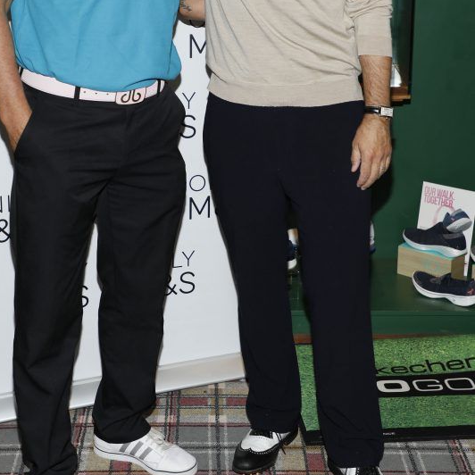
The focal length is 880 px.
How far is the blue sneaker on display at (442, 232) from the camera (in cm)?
309.4
